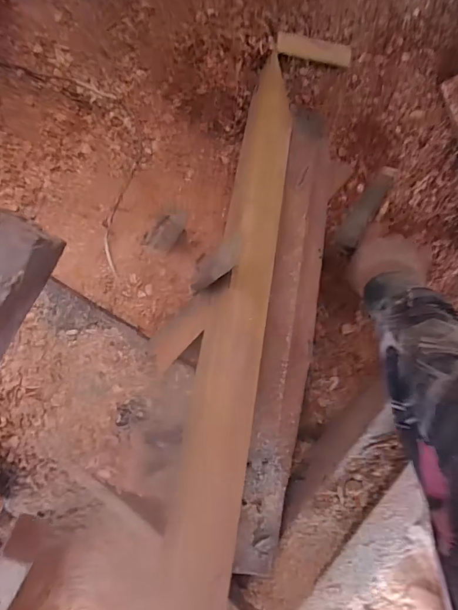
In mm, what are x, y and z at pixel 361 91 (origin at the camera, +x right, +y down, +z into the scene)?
(225, -362, 683)

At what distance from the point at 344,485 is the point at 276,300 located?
0.236 m

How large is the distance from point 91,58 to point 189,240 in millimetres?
319

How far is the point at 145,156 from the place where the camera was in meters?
0.622

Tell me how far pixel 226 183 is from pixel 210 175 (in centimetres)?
3.0

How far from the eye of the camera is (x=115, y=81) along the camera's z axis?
618 mm

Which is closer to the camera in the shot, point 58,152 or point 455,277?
point 58,152

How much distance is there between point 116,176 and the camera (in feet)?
1.926

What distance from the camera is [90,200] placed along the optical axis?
0.557 m

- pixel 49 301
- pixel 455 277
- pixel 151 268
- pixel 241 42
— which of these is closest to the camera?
pixel 49 301

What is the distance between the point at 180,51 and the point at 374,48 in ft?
1.053

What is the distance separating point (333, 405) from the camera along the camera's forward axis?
22.23 inches

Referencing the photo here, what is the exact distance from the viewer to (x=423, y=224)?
72.0 centimetres

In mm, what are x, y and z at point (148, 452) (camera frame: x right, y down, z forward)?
(-95, 175, 476)

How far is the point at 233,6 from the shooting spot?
64.0 centimetres

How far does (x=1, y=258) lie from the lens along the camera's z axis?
23.5 centimetres

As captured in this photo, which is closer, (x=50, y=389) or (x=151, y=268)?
(x=50, y=389)

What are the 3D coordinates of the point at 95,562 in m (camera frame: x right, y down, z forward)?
(-0.185, 0.358, 0.558)

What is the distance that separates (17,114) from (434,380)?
1.900ft

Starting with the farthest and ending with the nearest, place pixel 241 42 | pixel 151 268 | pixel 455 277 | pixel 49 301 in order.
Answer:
pixel 455 277, pixel 241 42, pixel 151 268, pixel 49 301

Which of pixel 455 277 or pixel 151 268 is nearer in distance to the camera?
pixel 151 268

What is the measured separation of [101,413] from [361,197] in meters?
0.547

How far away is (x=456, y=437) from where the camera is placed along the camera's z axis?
0.862 ft
